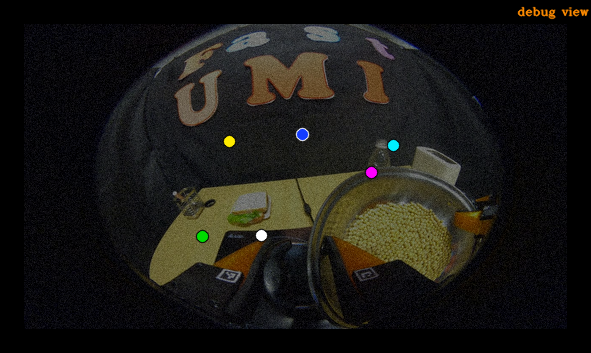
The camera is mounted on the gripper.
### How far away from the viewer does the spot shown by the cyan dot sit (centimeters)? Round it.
52

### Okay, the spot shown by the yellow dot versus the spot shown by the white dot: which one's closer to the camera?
spot shown by the white dot

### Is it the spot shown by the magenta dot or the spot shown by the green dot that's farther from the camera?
spot shown by the green dot

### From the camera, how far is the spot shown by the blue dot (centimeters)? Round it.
55

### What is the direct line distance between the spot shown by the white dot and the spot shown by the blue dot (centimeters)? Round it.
46

